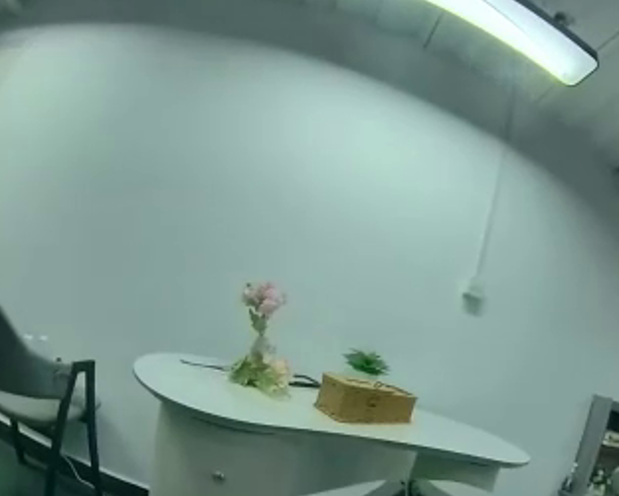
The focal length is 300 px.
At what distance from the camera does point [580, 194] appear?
That's 1.412 m.

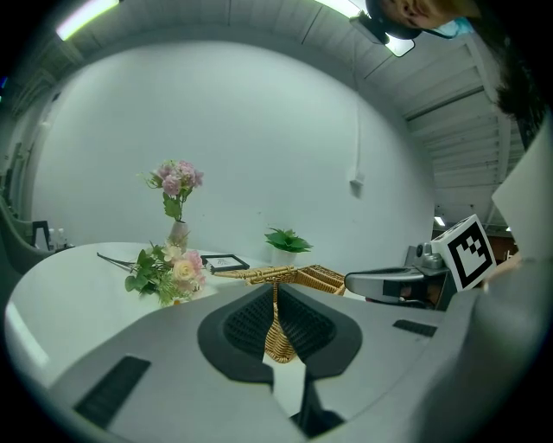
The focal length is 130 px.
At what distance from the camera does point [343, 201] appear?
That's 0.741 m.

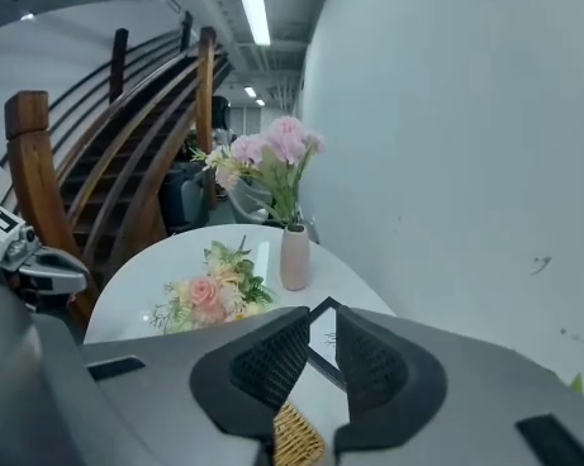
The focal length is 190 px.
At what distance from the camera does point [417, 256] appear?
That's 0.292 m.

